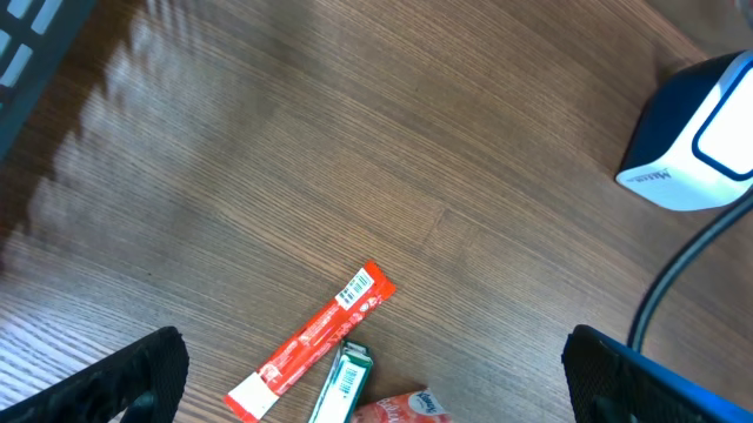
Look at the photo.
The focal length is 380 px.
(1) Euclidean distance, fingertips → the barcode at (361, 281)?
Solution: 21.8cm
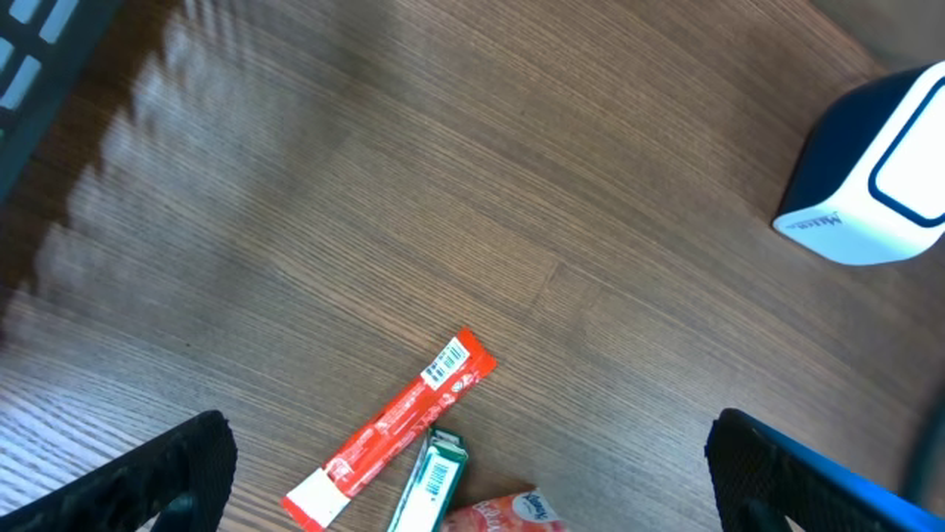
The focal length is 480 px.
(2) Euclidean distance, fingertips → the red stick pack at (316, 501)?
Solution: 24.4cm
